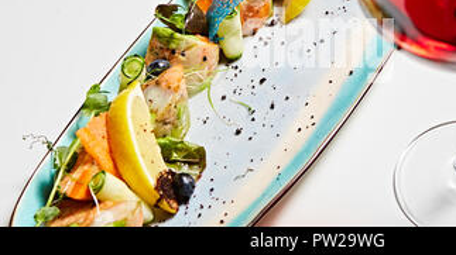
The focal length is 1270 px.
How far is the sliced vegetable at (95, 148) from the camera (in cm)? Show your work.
Edge pixels: (102, 112), (115, 176)
True size: about 3.2 cm
Apparent size = sqrt((115 - 102)^2 + (176 - 112)^2) = 65 px
Distance from the camera = focal length * true size / apparent size = 1270 * 3.2 / 65 = 62.5 cm
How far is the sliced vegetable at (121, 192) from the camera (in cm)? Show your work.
Edge pixels: (89, 182), (153, 215)
True size: about 3.4 cm
Apparent size = sqrt((153 - 89)^2 + (215 - 182)^2) = 72 px
Distance from the camera = focal length * true size / apparent size = 1270 * 3.4 / 72 = 60.0 cm
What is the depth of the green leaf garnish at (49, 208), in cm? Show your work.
Edge pixels: (79, 140), (38, 226)
True size: about 4.6 cm
Apparent size = sqrt((79 - 38)^2 + (226 - 140)^2) = 95 px
Distance from the camera = focal length * true size / apparent size = 1270 * 4.6 / 95 = 61.5 cm
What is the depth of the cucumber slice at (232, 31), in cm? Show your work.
Edge pixels: (228, 15), (234, 61)
True size: about 2.5 cm
Apparent size = sqrt((234 - 228)^2 + (61 - 15)^2) = 46 px
Distance from the camera = focal length * true size / apparent size = 1270 * 2.5 / 46 = 69.0 cm
